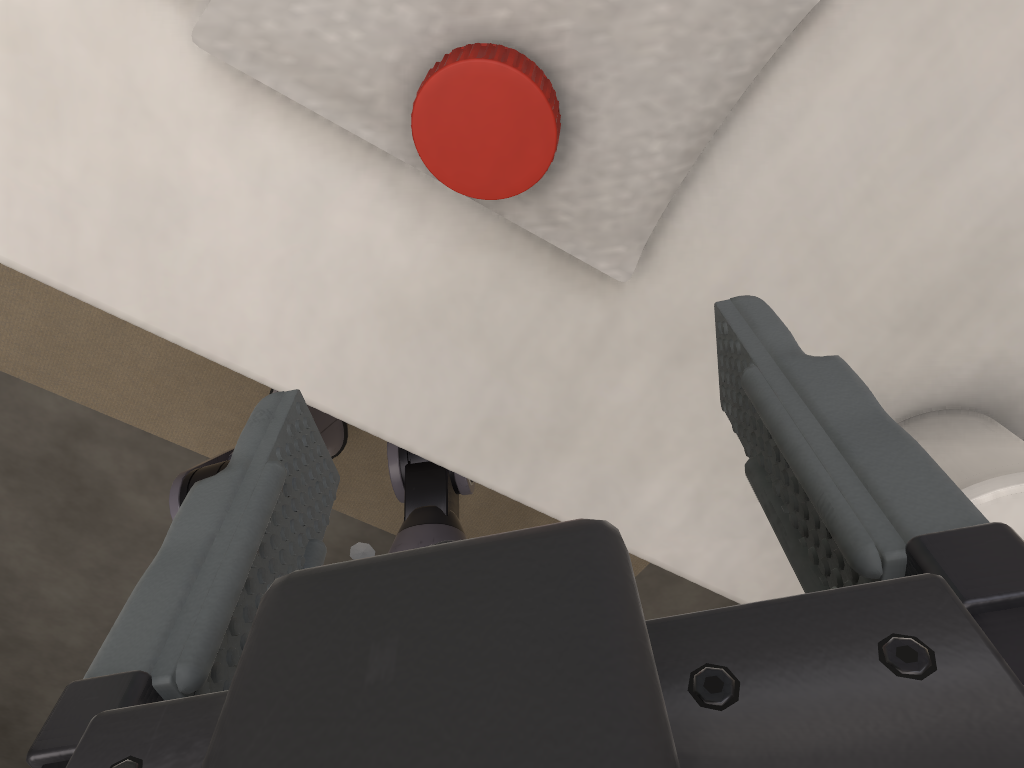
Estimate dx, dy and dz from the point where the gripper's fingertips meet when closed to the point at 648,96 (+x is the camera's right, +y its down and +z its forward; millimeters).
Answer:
(56, -122, 120)

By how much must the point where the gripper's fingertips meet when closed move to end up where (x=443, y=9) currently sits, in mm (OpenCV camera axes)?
(-27, -146, 99)

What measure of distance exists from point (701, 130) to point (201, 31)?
0.213m

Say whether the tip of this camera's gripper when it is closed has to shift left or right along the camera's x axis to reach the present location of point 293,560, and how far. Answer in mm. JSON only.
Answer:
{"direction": "left", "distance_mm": 44}

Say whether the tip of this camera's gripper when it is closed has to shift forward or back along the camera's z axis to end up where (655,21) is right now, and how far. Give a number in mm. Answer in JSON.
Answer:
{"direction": "forward", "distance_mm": 105}

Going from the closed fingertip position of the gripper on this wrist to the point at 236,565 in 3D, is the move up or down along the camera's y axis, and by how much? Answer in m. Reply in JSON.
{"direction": "down", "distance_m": 0.027}

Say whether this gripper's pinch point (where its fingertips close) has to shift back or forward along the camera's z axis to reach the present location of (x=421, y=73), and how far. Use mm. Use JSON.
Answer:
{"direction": "forward", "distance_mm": 113}

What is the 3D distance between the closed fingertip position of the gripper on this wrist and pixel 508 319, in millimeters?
210

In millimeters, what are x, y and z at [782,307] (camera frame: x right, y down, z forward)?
(147, -42, 365)

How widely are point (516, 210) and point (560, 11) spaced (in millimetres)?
86

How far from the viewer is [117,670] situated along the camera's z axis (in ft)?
0.308

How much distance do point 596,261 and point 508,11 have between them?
0.119 metres

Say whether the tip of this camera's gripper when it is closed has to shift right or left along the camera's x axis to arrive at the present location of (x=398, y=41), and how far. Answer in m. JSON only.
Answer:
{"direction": "left", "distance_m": 0.045}

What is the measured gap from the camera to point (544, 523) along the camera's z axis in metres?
1.574

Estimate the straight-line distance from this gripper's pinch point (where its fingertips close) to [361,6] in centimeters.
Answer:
18.8

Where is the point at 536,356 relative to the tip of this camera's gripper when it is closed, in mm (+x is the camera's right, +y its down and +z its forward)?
(13, -18, 219)

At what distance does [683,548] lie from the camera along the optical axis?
0.460 m

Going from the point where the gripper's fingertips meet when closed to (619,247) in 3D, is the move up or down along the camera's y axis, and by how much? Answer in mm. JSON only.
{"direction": "up", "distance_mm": 69}

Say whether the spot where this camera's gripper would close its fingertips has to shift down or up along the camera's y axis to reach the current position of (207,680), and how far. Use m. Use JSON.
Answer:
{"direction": "down", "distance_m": 0.041}

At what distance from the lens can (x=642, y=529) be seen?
45.0 cm
